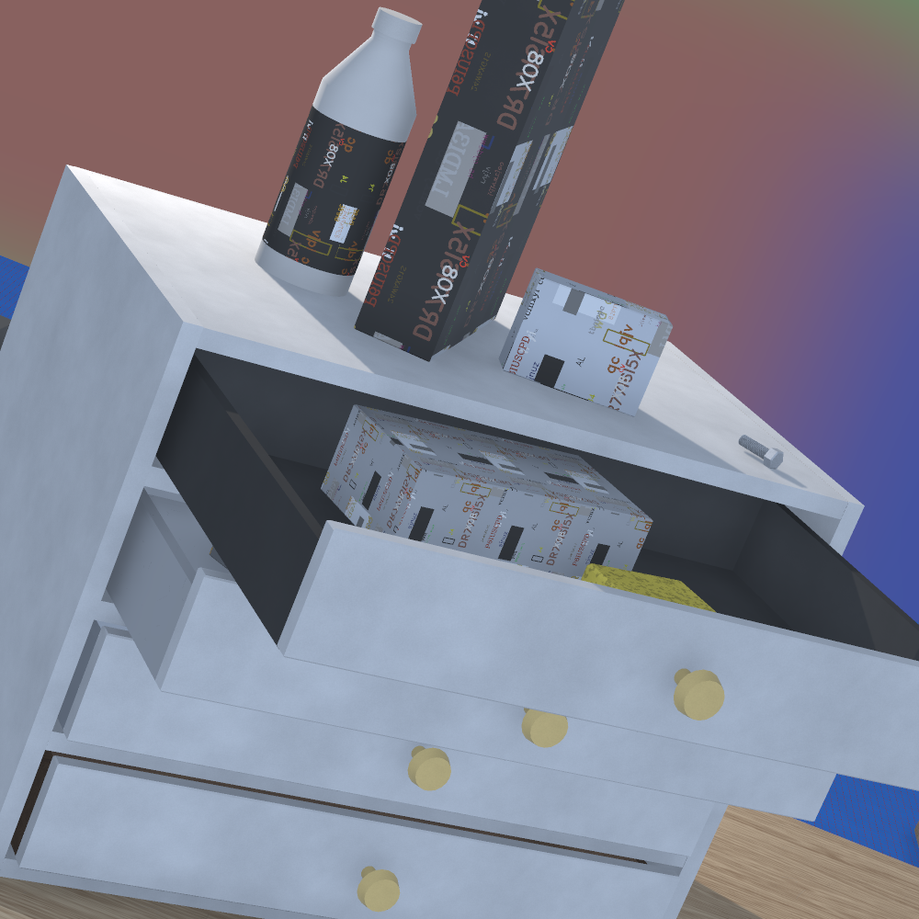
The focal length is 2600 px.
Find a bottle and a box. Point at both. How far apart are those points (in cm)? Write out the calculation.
Bottle: pixel (344, 163), depth ≈ 166.8 cm
Box: pixel (584, 342), depth ≈ 168.8 cm
Offset in the image plane ≈ 19.2 cm
Depth offset = 168.8 - 166.8 = 2.0 cm
Straight-line distance = √(offset in the image plane² + depth offset²) = √(19.2² + 2.0²) = 19.3 cm
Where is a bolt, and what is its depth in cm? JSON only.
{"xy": [763, 452], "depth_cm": 172.4}
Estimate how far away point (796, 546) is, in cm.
172.7
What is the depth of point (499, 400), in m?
1.612
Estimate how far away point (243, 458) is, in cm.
143.0
